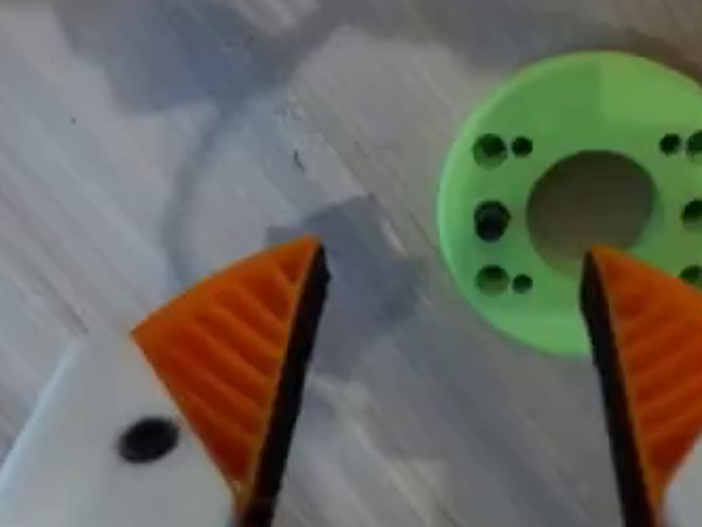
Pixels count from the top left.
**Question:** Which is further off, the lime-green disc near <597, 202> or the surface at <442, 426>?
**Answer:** The surface at <442, 426>

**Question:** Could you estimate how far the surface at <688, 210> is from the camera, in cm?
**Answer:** ~21.2cm

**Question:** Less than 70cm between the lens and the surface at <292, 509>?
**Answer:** Yes

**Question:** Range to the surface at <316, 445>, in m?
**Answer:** ~0.272m

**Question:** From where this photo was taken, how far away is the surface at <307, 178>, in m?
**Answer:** ~0.245m

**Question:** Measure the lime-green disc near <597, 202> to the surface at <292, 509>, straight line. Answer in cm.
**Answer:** ~15.4cm

